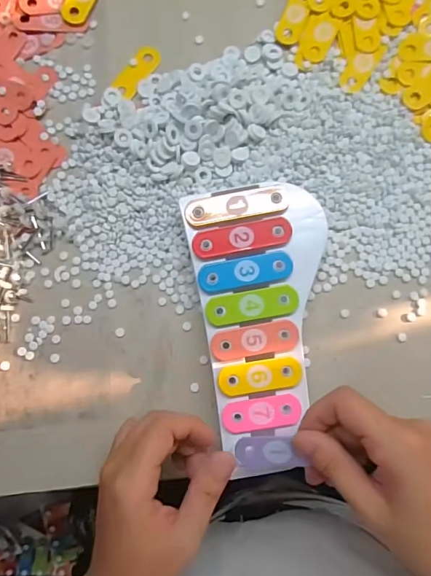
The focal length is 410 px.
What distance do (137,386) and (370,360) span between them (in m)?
0.201

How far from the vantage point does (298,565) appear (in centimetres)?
31.4

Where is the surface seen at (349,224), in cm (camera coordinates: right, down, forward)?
(12.0, -5.7, 36.3)

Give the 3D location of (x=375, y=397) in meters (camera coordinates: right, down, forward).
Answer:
(0.135, 0.093, 0.342)

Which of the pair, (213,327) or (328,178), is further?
(328,178)

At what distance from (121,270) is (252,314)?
12.7 centimetres

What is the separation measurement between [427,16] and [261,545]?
19.51 inches

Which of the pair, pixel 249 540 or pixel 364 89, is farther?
pixel 364 89

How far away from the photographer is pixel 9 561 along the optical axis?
0.752 metres

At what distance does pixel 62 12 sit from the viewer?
39.3 centimetres

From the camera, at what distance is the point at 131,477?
0.250 metres

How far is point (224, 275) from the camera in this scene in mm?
327

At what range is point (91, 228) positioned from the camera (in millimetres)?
370

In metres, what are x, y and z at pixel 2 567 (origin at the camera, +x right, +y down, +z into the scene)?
(-0.388, 0.509, 0.748)

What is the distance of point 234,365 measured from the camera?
31.6 centimetres

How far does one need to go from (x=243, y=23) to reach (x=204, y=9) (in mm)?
40

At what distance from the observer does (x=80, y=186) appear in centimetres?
37.8

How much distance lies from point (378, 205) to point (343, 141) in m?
0.067

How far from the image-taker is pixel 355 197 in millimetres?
364

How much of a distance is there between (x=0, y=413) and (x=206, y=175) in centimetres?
27.1
